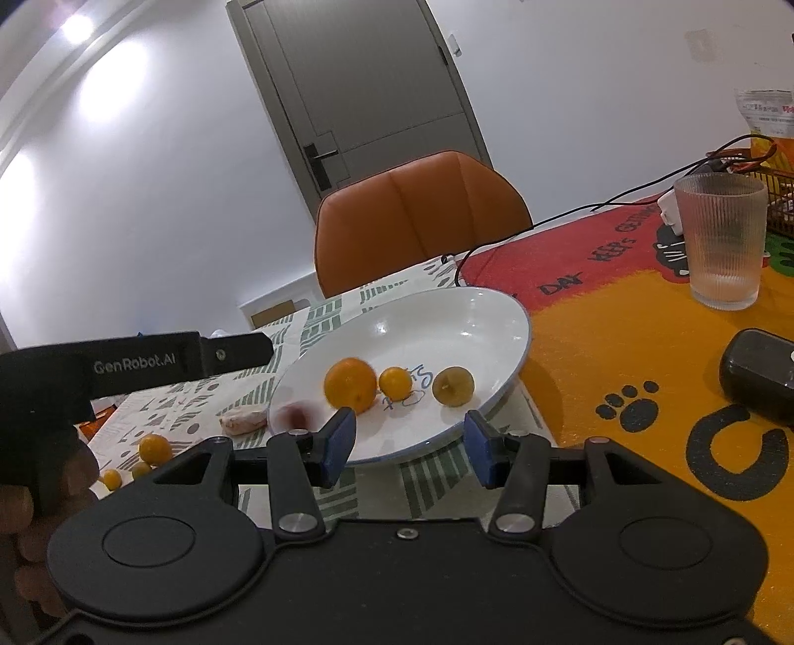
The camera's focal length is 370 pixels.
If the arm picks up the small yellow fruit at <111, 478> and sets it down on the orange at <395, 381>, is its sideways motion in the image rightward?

yes

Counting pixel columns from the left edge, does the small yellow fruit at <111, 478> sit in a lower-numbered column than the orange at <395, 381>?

yes

